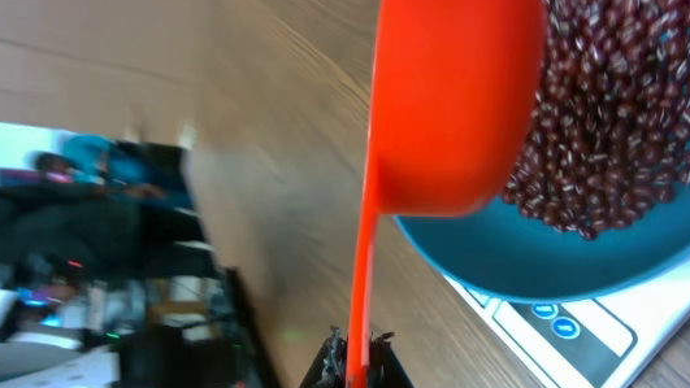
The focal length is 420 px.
Query: At what distance from the camera does the spot at pixel <350, 235> appear, in cm?
Result: 41.2 cm.
Query: Of the spot at pixel <348, 66> and the spot at pixel <612, 62>, which sits deeper in the scene?
Result: The spot at pixel <348, 66>.
Query: Tell me how far into the scene the spot at pixel <394, 229> sits, measured from the camera. Report lengths in cm.
Result: 35.6 cm.
Query: With the spot at pixel <426, 33> as zero, what's the depth of the spot at pixel <7, 147>, in cm?
Result: 305.2 cm.
Query: How far away from the viewer does the spot at pixel <289, 148> sit, in cm?
Result: 53.5 cm.
